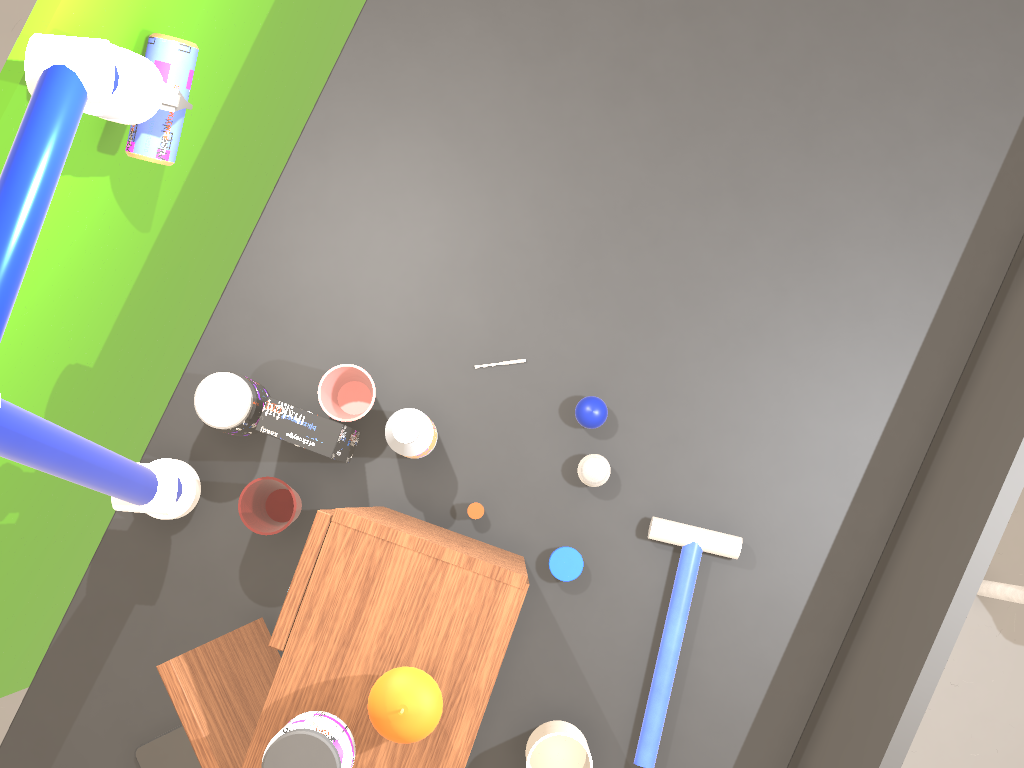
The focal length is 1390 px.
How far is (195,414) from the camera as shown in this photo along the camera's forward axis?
170.4 cm

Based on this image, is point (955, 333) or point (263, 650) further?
point (955, 333)

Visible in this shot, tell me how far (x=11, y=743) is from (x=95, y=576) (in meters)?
0.22

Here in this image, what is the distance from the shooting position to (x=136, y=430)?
7.081 feet

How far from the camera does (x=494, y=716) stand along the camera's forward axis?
1.67 meters

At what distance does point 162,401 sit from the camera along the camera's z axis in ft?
7.30

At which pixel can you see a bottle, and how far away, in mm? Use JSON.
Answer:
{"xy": [411, 433], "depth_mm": 1556}

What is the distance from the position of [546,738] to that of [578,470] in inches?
12.70

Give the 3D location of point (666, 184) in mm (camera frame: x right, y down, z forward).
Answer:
(192, -247, 1728)

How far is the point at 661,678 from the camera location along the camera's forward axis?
5.423 ft

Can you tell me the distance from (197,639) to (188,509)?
0.16 metres

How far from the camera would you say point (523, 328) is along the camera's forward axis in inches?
67.45

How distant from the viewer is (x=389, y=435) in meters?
1.59

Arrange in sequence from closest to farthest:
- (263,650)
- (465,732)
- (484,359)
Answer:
(465,732)
(263,650)
(484,359)

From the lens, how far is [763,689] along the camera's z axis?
167.6 cm

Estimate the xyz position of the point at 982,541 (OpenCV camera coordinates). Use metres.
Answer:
(0.479, 0.160, 1.420)

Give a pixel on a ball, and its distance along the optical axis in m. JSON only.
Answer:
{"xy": [594, 470], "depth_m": 1.659}

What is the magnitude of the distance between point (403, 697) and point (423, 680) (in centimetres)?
2.4

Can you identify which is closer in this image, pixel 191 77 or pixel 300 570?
pixel 300 570
